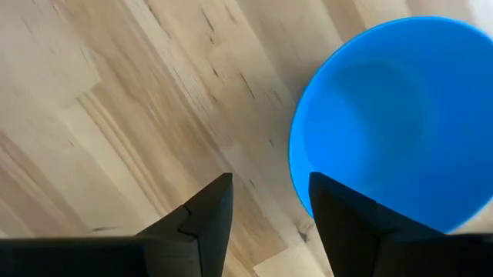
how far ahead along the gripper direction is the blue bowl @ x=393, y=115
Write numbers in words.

seven centimetres

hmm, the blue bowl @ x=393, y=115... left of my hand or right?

right

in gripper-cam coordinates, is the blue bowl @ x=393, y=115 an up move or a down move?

up

